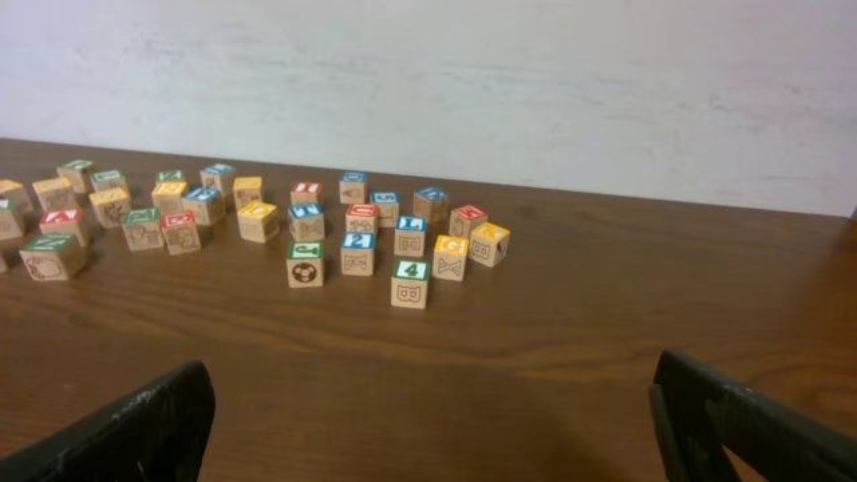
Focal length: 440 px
Question: After flipping this image so top swaps with bottom, is the green block at [51, 243] on the left or right?
a: left
b: right
Answer: a: left

Question: Is it true that the green block at [51, 243] is anywhere but the left half of the image?
a: no
b: yes
Answer: a: no

